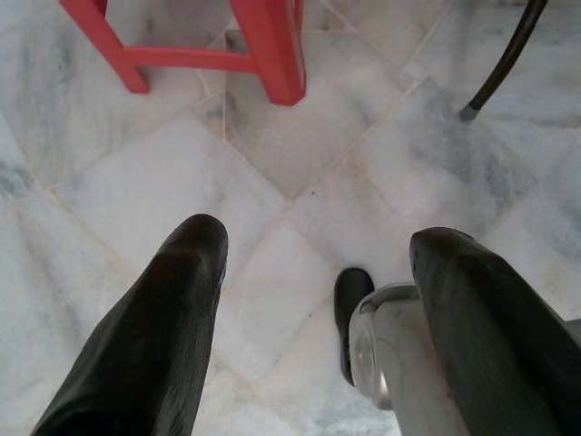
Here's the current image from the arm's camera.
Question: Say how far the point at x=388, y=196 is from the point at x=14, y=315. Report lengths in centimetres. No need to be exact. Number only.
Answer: 72

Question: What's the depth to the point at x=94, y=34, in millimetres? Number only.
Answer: 532

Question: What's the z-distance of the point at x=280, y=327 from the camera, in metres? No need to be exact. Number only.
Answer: 0.64

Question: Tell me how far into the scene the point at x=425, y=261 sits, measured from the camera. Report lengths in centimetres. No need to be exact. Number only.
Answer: 9

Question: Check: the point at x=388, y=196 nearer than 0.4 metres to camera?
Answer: No.

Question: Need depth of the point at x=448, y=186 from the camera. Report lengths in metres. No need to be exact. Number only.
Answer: 0.64

